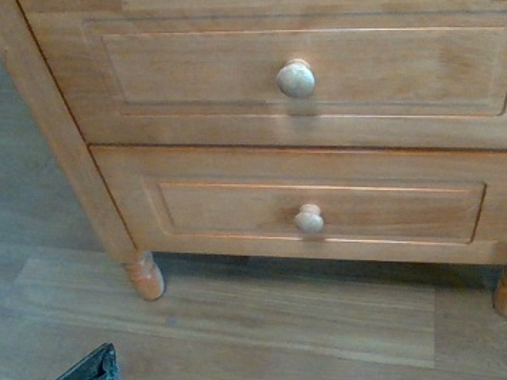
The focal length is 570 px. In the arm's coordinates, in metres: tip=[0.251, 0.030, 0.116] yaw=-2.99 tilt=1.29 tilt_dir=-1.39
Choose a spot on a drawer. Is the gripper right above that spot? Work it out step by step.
Drawer: at (307, 53)
Spot straight below the gripper: below the picture
Error right in the picture ≈ -0.011 m
Error up in the picture ≈ 0.301 m
Picture right, in the arm's axes = (cos(yaw), sin(yaw)) = (cos(-2.99), sin(-2.99)) = (-0.989, -0.151)
Picture up, in the arm's axes = (-sin(yaw), cos(yaw)) = (0.151, -0.989)
Move = error right × picture right + error up × picture up = -0.011 × (-0.989, -0.151) + 0.301 × (0.151, -0.989) = (0.056, -0.296) m
New position = tip + move = (0.251, 0.030) + (0.056, -0.296) = (0.307, -0.266) m
Length of the move = √(0.056² + (-0.296)²) = 0.301 m
Lined up (within 0.02 m)? 0.301 ≥ 0.02, so no
